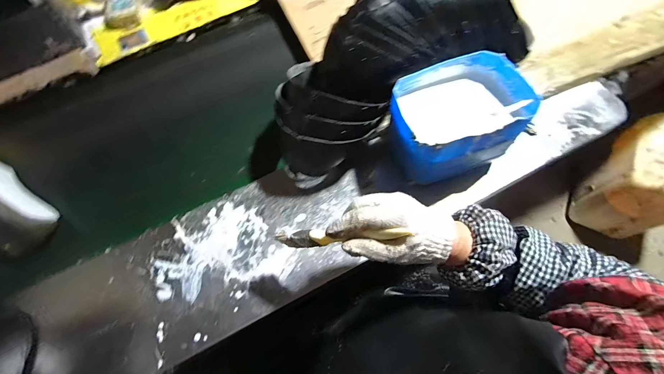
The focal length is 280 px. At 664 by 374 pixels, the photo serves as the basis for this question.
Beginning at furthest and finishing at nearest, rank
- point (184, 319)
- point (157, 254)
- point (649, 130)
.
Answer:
point (649, 130) > point (157, 254) > point (184, 319)

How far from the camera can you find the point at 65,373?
0.47m

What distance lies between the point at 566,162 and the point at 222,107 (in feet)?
5.57

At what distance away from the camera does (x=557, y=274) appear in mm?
295

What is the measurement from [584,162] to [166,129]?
5.941 ft

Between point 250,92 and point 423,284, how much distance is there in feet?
1.99

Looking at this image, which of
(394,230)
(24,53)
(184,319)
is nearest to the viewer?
(394,230)

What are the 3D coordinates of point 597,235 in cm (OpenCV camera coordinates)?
(106.5, 19.2, 114.0)

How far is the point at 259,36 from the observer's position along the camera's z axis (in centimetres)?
71.7

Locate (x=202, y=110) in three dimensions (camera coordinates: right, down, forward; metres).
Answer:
(-0.303, -0.179, 0.665)

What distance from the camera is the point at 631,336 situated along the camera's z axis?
6.92 inches

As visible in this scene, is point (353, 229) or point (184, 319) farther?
point (184, 319)

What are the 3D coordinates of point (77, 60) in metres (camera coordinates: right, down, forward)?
(-0.598, -0.296, 0.666)

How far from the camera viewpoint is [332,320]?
57.4 centimetres

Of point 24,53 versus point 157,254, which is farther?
point 24,53

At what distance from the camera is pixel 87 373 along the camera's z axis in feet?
1.70

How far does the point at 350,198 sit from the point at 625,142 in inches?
45.86

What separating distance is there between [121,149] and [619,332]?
0.74 metres

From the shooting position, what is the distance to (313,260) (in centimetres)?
44.9

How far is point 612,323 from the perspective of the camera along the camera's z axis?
0.19 metres

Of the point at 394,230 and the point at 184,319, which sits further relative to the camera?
the point at 184,319

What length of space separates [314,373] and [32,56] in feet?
3.74

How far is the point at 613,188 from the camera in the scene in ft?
3.25
